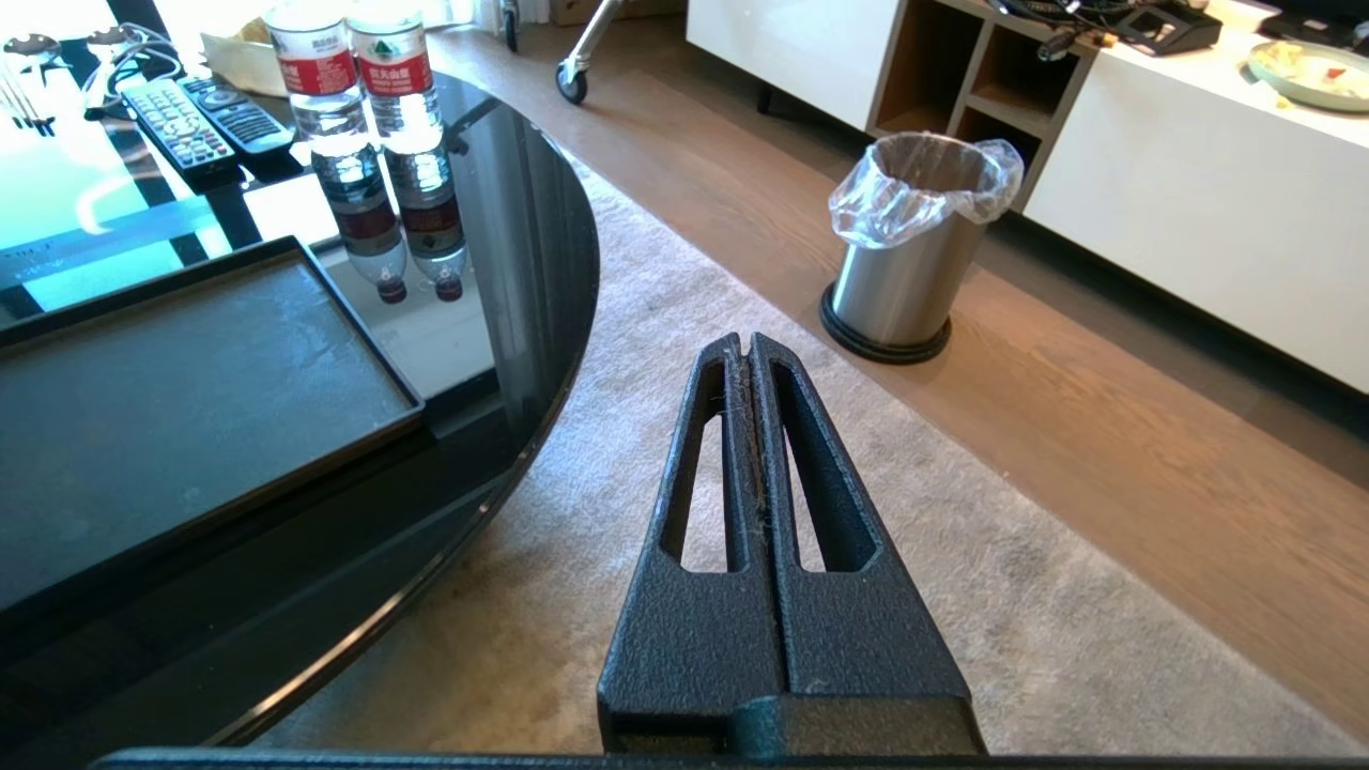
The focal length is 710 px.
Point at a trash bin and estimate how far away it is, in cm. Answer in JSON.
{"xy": [891, 301], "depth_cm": 111.3}
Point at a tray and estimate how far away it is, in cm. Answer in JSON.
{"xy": [197, 388], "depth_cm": 44.0}
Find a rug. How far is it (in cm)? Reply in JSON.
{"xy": [1100, 675], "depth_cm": 85.1}
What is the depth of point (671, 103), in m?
1.796
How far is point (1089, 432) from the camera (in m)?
1.103
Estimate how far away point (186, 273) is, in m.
0.503
